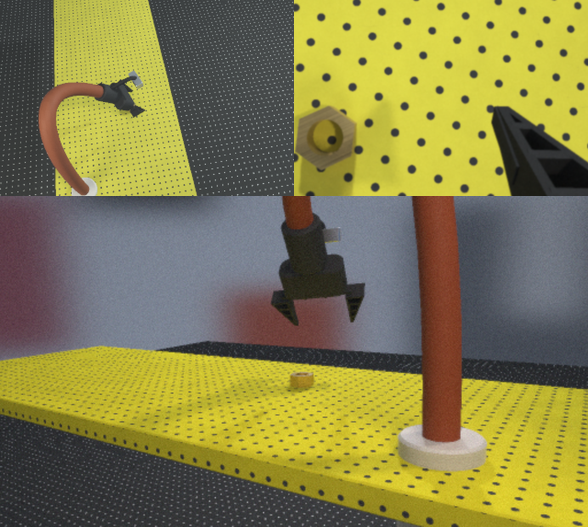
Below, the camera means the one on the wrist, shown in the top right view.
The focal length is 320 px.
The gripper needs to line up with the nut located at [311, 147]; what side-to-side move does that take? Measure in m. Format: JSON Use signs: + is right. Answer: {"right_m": -0.056}
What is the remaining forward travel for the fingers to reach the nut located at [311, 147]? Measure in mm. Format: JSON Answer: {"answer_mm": 55}
